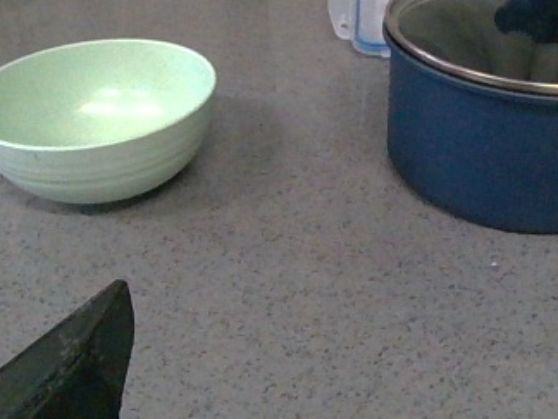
Tell me the distance from the viewpoint to the spot at pixel (209, 238). Measure in centimetres. -> Relative to the camera, the spot at pixel (209, 238) sits at a depth of 36.4 centimeters.
The spot at pixel (355, 278) to the spot at pixel (312, 199), how far (centimetres)? -> The estimated distance from the spot at pixel (312, 199) to the spot at pixel (355, 278) is 7.0 centimeters.
What's the camera depth reading for the spot at pixel (529, 133) (centimetres)? -> The distance between the camera and the spot at pixel (529, 133) comes out to 30.8 centimeters.
please estimate depth for the spot at pixel (496, 0)
Measure in centimetres. -> The depth at the spot at pixel (496, 0) is 37.4 centimeters.
